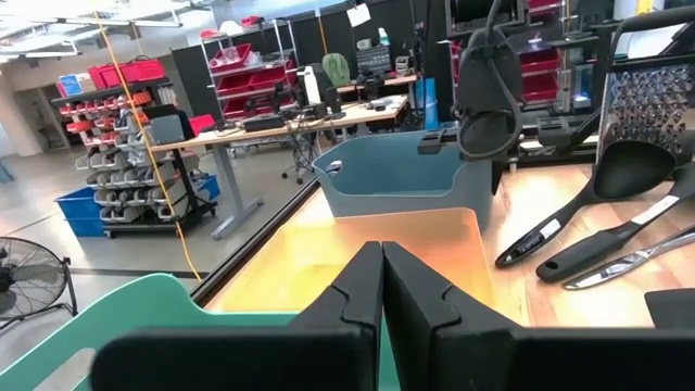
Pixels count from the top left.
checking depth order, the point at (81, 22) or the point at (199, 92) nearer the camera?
point at (81, 22)
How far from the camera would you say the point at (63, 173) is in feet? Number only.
16.6
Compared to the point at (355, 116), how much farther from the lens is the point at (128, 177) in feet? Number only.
2.9
